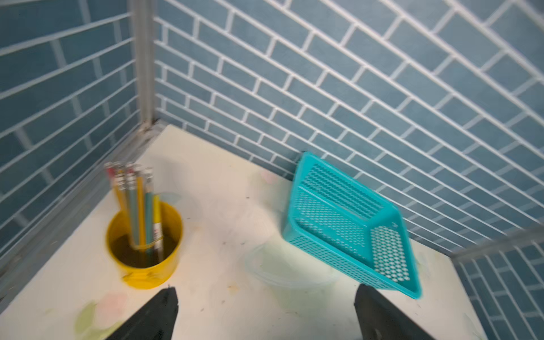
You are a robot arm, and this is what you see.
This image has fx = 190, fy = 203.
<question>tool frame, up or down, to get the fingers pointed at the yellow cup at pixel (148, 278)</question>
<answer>down</answer>
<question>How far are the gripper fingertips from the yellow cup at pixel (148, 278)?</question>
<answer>approx 26.9 centimetres</answer>
